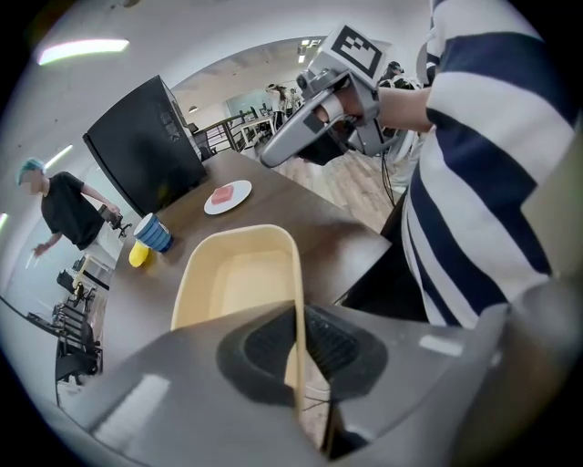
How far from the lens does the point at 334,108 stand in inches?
4.49

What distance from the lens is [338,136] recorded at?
0.163 m

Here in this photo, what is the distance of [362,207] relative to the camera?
4.484ft

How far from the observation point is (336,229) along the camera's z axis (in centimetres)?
24.1

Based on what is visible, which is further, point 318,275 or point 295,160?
point 295,160

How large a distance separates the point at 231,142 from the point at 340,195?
2.672m

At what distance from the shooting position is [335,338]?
2.51 inches

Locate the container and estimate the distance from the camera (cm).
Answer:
(238, 279), 15.3 cm

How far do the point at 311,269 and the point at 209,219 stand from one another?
30.7 cm

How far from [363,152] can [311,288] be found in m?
0.200

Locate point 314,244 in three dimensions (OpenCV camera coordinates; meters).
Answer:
(0.035, 0.019, 0.230)

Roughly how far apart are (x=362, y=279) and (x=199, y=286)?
0.705ft

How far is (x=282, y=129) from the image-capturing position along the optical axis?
0.124m

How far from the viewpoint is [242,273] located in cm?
15.5

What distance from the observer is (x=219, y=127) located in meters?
2.404

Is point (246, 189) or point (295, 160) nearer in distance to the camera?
point (246, 189)

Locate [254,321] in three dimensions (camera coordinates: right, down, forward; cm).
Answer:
(-2.2, 4.9, 6.7)

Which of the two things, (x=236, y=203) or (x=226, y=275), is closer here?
(x=226, y=275)
